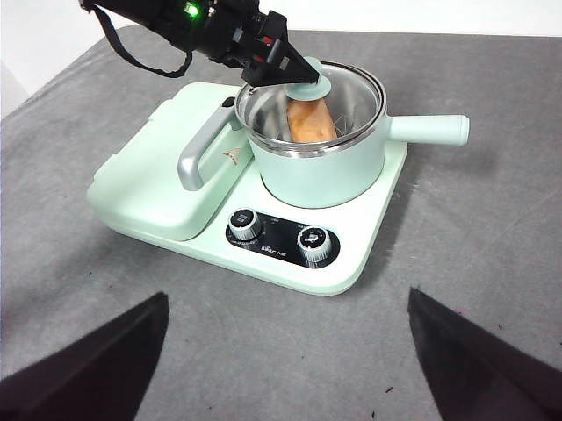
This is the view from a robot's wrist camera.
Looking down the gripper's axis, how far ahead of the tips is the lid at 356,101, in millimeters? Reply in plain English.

For the fingertips to be even with the lid at 356,101, the arm must advance 366 mm.

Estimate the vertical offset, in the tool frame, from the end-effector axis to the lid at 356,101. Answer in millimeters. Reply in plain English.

The up/down offset of the lid at 356,101 from the tool axis, in the end effector's frame, is 23 mm up.

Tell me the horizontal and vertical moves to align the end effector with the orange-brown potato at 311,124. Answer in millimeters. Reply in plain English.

Getting the TCP in line with the orange-brown potato at 311,124 takes 24 mm right and 5 mm up.

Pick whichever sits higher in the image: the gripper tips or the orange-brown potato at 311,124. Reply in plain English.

In the image, the orange-brown potato at 311,124 appears higher than the gripper tips.

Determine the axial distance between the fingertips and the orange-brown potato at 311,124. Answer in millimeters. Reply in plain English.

For the fingertips to be even with the orange-brown potato at 311,124, the arm must advance 313 mm.

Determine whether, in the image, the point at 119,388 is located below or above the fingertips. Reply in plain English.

In the image, the point at 119,388 is below the fingertips.

